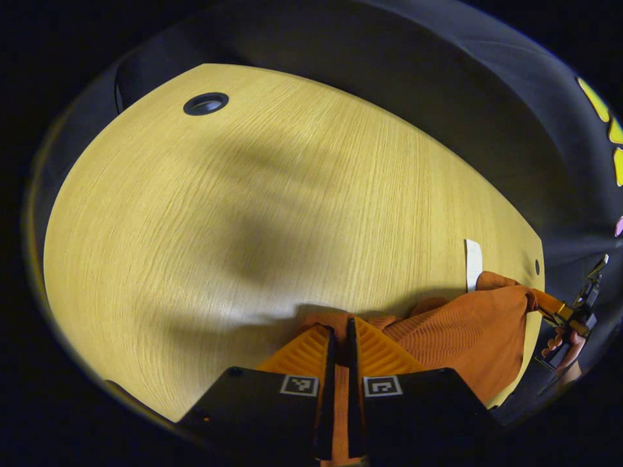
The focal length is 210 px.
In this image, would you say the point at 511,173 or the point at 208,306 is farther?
the point at 511,173

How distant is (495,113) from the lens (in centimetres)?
13.9

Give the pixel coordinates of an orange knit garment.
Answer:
[460,337]

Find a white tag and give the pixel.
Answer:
(473, 263)

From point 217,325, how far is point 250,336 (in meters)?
0.03

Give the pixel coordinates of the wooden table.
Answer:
(259, 214)

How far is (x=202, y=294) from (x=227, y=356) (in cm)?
5.6

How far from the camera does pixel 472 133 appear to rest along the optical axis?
19.4 centimetres

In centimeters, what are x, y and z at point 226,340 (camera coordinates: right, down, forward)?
(-6.8, 8.8, 12.7)

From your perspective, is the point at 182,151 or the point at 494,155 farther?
the point at 494,155

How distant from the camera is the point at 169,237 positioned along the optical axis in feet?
0.45

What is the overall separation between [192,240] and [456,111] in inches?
12.95

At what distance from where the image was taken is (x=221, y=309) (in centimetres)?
13.3

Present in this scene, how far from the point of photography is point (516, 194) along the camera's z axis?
260 mm

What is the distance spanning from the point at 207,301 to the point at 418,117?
1.086 feet

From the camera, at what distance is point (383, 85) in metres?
0.18

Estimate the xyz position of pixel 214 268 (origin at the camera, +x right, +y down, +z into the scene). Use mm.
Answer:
(-73, 28, 140)

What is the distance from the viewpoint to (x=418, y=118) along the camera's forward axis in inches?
8.49

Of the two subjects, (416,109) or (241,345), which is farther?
(416,109)

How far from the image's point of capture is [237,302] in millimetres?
138
